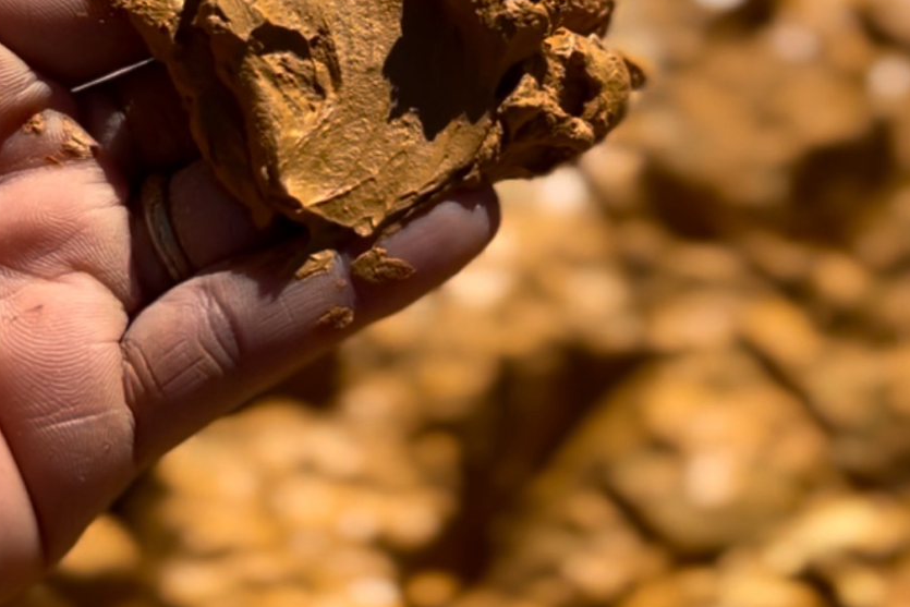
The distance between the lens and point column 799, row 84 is 35 cm.
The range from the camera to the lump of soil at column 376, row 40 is 27 cm.
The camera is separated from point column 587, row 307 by 33 cm.
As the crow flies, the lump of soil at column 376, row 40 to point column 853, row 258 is 12 cm.
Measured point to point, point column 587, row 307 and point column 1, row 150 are 12 cm apart.
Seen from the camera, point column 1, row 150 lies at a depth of 27 cm.
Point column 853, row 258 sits 34 cm from the camera.
